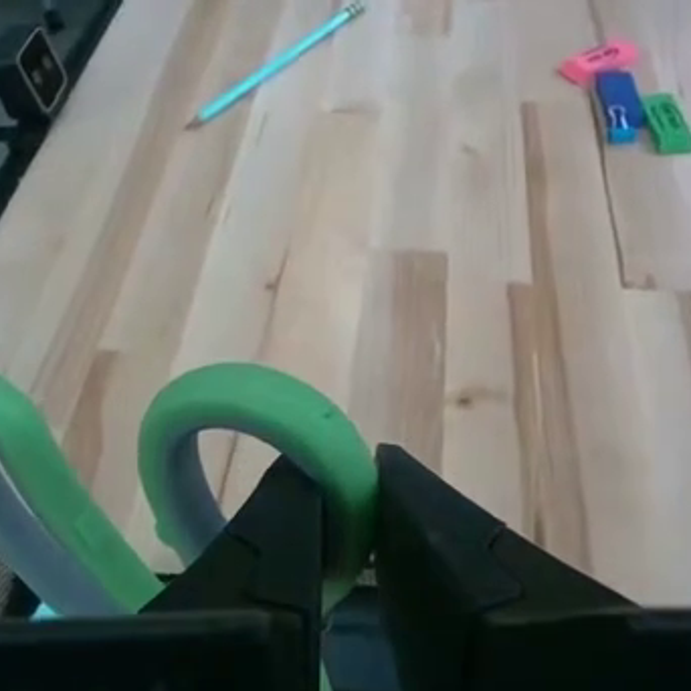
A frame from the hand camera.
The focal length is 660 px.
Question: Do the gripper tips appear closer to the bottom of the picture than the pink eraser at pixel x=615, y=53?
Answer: yes

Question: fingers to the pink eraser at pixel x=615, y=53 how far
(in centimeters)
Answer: 44.9 cm

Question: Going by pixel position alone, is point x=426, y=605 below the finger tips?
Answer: yes

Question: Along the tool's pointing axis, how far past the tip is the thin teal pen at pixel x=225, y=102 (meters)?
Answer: 0.391 m

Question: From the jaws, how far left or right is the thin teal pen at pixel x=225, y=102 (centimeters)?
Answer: left 6.0 cm

